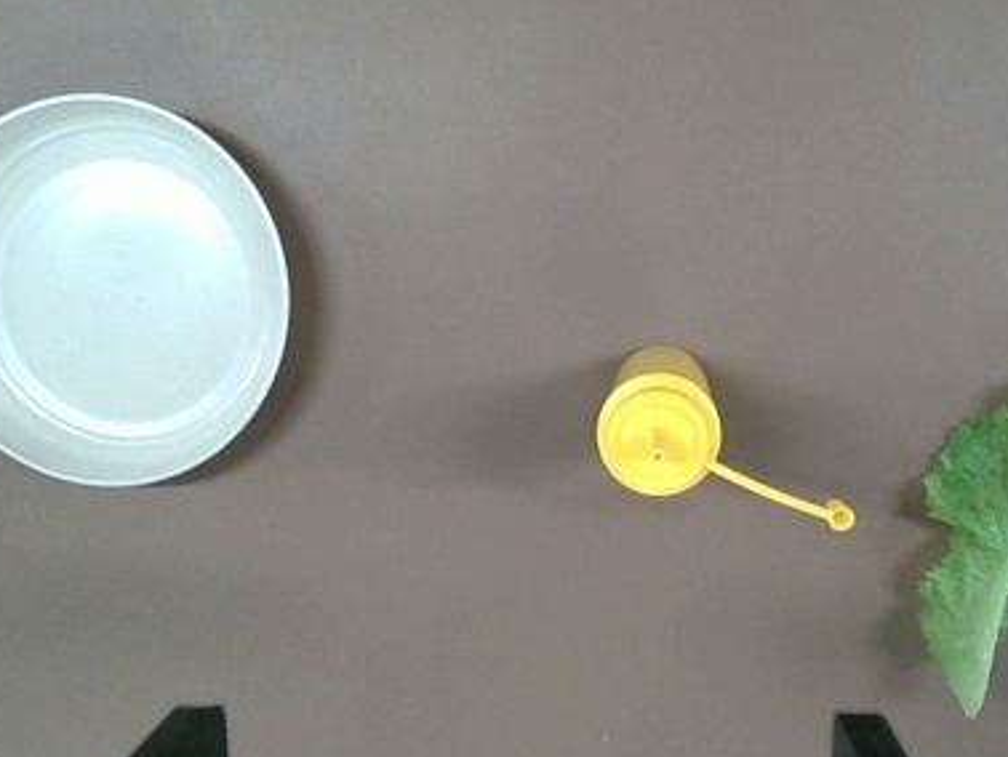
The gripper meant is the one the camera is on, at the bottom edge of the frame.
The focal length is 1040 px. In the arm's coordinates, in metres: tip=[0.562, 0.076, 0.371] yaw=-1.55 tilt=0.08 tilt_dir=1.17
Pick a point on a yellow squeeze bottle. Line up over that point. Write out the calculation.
Yellow squeeze bottle: pixel (662, 435)
Going straight down, the gripper lands at: (613, 469)
Offset right in the picture ≈ 0.018 m
Offset up in the picture ≈ 0.014 m
Picture right, in the arm's axes = (cos(yaw), sin(yaw)) = (cos(-1.55), sin(-1.55)) = (0.021, -1.000)
Picture up, in the arm's axes = (-sin(yaw), cos(yaw)) = (1.000, 0.021)
Move = offset right × picture right + offset up × picture up = 0.018 × (0.021, -1.000) + 0.014 × (1.000, 0.021) = (0.014, -0.018) m
Goal = tip + move = (0.562, 0.076) + (0.014, -0.018) = (0.576, 0.058) m
Distance to move = √(0.014² + (-0.018)²) = 0.023 m
Lined up to begin with (within 0.02 m)? 0.023 ≥ 0.02, so no
